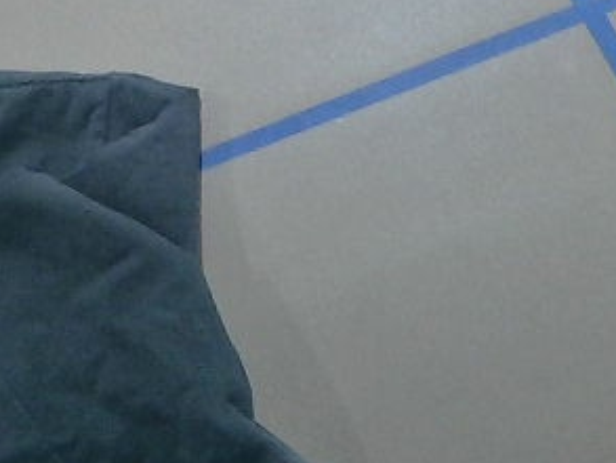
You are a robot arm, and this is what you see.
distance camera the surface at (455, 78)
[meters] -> About 0.441 m from the camera.
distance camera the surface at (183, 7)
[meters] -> About 0.479 m from the camera.
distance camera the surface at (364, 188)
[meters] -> About 0.428 m from the camera.
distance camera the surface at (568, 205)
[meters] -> About 0.412 m from the camera.
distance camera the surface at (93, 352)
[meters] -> About 0.414 m from the camera.
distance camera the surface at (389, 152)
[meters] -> About 0.433 m from the camera.
